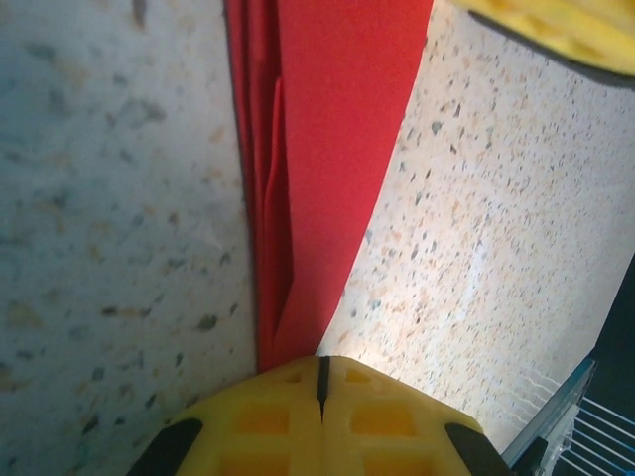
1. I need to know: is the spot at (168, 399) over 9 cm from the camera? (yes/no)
No.
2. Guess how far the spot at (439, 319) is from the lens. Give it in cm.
13.6 cm.
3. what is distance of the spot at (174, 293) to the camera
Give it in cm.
6.2 cm.
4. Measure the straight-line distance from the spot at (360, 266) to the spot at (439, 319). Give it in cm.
5.7 cm.
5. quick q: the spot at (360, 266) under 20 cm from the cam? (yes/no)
Yes.
